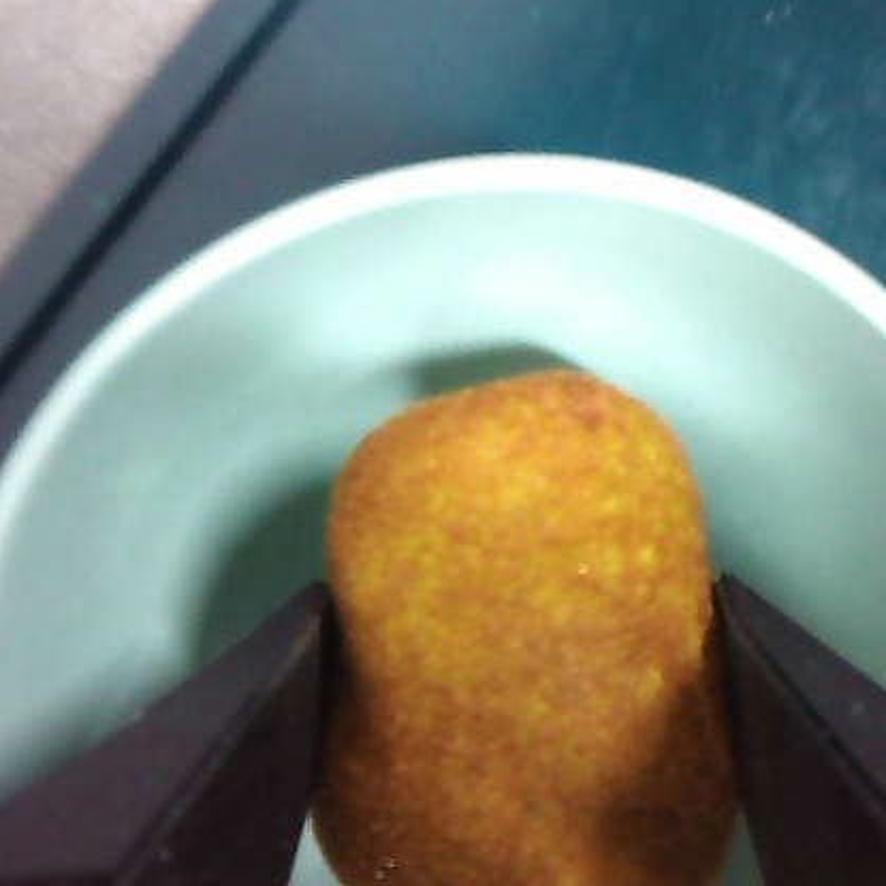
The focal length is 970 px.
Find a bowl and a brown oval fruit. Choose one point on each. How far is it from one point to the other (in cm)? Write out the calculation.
Bowl: at (152, 513), depth: about 12.6 cm
Brown oval fruit: at (526, 724), depth: about 10.8 cm
Offset across the image: about 5.3 cm
Depth offset = 12.6 - 10.8 = 1.8 cm
Total distance = sqrt(offset across the image^2 + depth offset^2) = sqrt(5.3^2 + 1.8^2) = 5.6 cm
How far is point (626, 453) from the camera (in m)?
0.121
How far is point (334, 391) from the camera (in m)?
0.140
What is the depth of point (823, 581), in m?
0.136
